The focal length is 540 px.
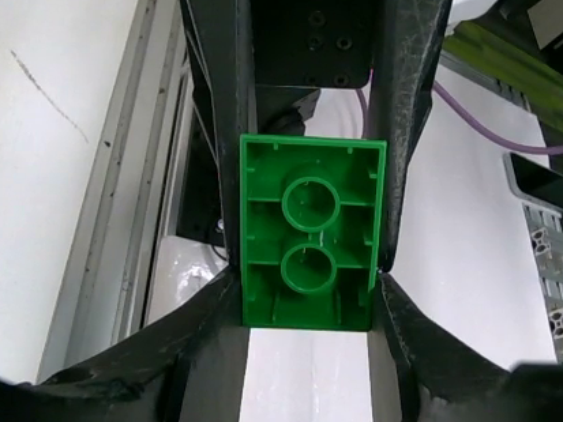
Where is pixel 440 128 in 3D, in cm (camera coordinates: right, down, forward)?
(22.4, -11.6, 73.7)

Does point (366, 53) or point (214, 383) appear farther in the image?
point (366, 53)

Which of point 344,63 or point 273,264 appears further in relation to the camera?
point 344,63

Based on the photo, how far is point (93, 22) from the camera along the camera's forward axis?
53.1cm

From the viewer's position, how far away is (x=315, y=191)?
0.433 ft

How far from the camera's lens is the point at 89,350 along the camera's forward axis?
15.73 inches

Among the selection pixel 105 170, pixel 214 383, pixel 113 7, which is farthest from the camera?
pixel 113 7

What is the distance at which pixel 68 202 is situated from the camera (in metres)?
0.440

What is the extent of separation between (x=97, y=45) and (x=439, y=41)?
17.99 inches

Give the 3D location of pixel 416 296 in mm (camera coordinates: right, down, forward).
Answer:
(147, 93, 572)

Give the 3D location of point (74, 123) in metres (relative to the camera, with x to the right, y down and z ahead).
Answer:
(-0.175, -0.075, 0.473)

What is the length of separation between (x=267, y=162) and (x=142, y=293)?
0.336 metres

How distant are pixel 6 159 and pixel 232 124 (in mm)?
359

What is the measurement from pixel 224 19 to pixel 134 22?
472 millimetres

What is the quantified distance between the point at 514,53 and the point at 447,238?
9.226 ft

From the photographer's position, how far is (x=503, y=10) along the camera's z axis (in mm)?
458

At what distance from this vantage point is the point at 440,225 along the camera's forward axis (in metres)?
0.646

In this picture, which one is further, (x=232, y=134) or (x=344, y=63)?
(x=344, y=63)

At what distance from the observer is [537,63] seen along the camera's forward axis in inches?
123.26

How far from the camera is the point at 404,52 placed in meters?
0.129

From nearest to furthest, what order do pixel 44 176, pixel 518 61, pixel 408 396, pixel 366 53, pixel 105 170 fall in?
pixel 408 396, pixel 366 53, pixel 44 176, pixel 105 170, pixel 518 61

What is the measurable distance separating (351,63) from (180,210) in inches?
12.48

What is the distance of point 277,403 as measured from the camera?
440 millimetres
